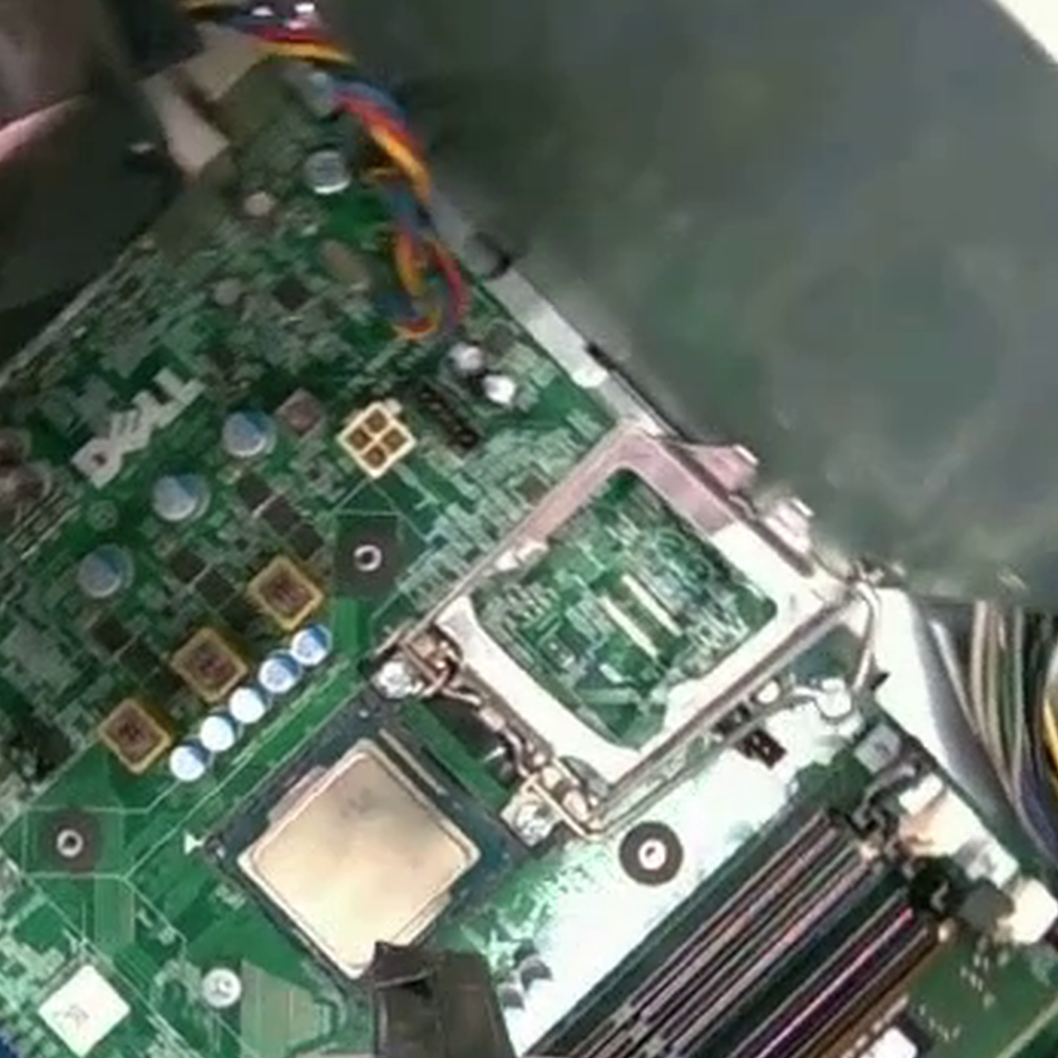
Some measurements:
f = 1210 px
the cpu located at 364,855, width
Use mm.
36mm wide.
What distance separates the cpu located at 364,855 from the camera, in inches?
8.5in.
